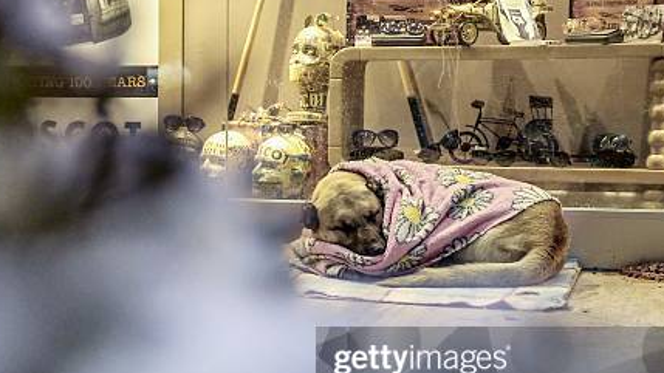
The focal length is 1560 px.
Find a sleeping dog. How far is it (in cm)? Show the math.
Location: (431, 228)
Edge pixels: (304, 219), (567, 234)
Apparent size = √((567 − 304)² + (234 − 219)²) = 263 px
True size ≈ 82.5 cm
Depth = focal length × true size / apparent size = 1560 × 82.5 / 263 = 489.4 cm
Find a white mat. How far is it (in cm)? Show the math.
Location: (446, 294)
Edge pixels: (297, 291), (570, 291)
Apparent size = 570 − 297 = 273 px
True size ≈ 78.6 cm
Depth = focal length × true size / apparent size = 1560 × 78.6 / 273 = 449.1 cm
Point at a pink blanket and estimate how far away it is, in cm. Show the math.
Location: (421, 215)
Edge pixels: (297, 256), (548, 194)
Apparent size = √((548 − 297)² + (256 − 194)²) = 259 px
True size ≈ 81.4 cm
Depth = focal length × true size / apparent size = 1560 × 81.4 / 259 = 490.3 cm
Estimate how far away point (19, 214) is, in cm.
444.9
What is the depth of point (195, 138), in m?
4.44
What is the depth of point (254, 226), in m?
4.52
